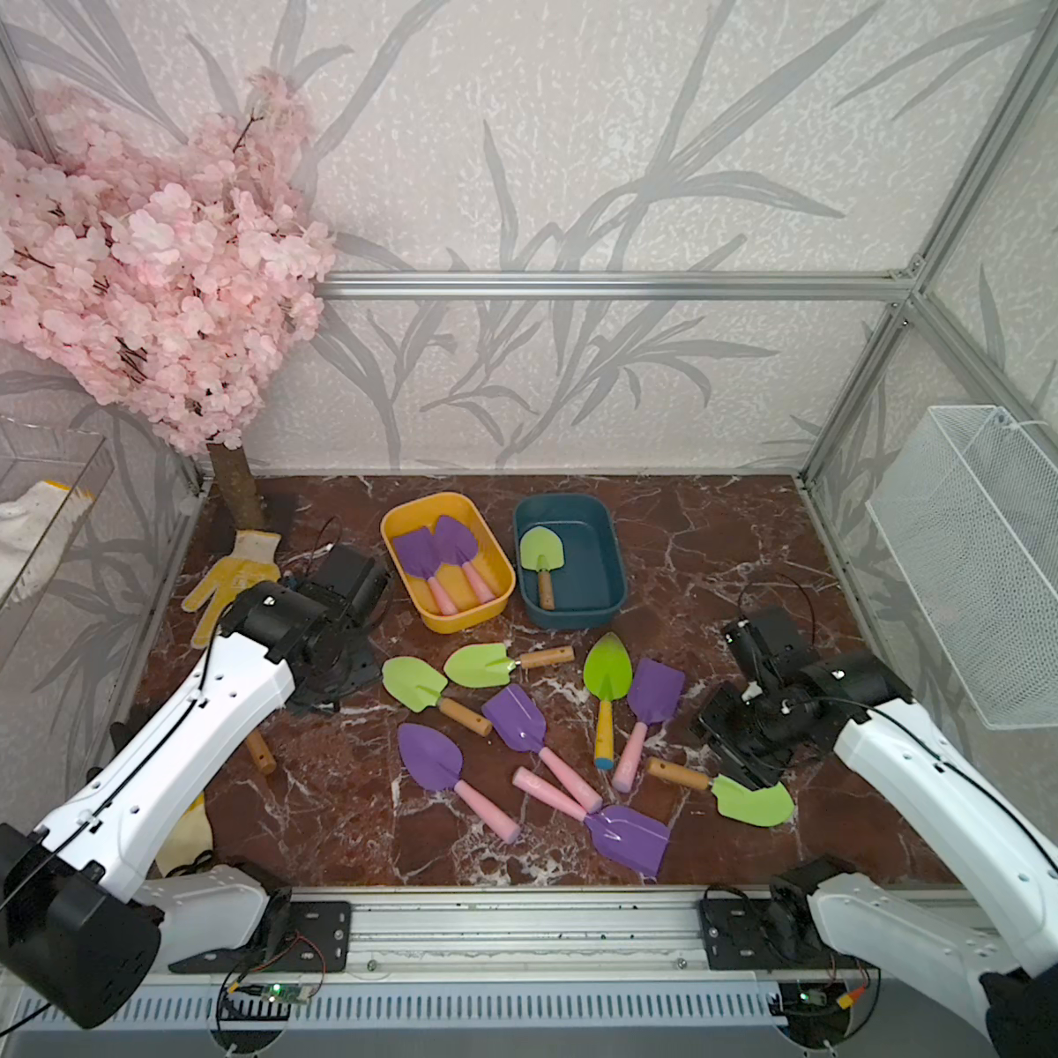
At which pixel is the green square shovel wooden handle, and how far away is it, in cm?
(540, 550), 110.8 cm
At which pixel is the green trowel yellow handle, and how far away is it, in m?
(607, 669), 0.969 m
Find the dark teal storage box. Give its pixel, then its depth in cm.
(590, 591), 104.6 cm
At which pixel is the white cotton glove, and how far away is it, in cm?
(12, 550), 70.4 cm
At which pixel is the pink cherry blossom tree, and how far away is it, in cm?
(172, 269), 67.2 cm
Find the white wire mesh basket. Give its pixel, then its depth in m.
(1049, 629), 0.620 m
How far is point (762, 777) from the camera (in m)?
0.68
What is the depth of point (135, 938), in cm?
42.1
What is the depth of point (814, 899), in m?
0.63
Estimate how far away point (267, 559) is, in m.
1.10
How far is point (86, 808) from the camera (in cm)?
41.6
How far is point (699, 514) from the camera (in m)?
1.17
